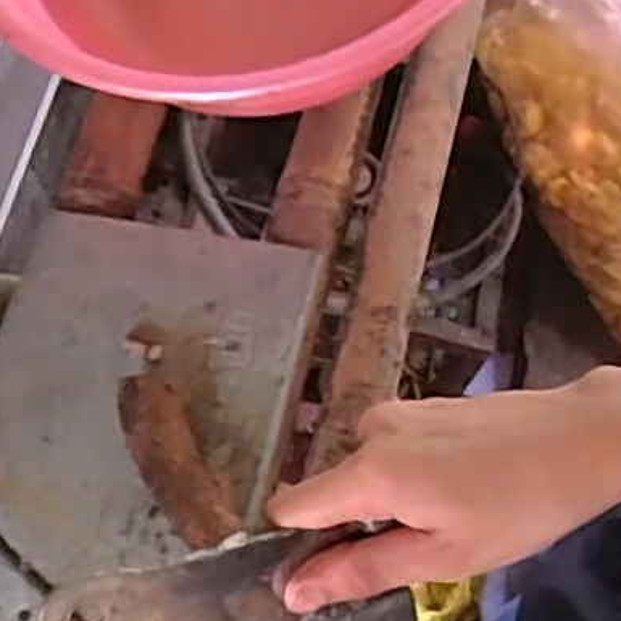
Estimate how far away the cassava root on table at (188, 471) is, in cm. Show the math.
Opposite edges: (130, 375), (215, 544)
True size ≈ 11.8 cm
Apparent size = √((215 − 130)² + (544 − 375)²) = 189 px
Focal length ≈ 1010 px
Distance = focal length × true size / apparent size = 1010 × 11.8 / 189 = 63.1 cm
